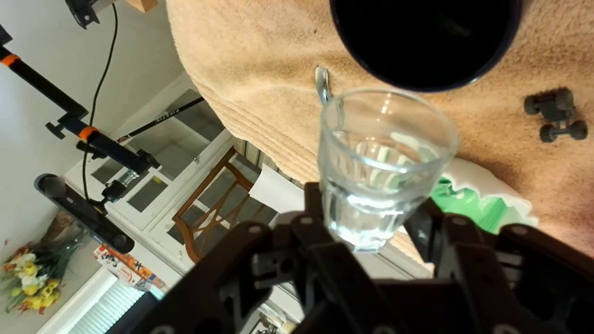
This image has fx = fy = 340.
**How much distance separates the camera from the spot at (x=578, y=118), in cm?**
Its depth is about 22.9 centimeters.

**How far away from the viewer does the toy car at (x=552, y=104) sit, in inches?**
I'd estimate 8.7 inches.

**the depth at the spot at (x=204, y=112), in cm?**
It's about 307.3 centimeters away.

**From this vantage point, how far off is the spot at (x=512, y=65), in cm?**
I'd estimate 22.4 centimeters.

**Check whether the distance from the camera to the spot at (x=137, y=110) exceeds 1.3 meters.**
Yes.

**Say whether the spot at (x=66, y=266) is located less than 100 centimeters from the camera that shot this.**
No.

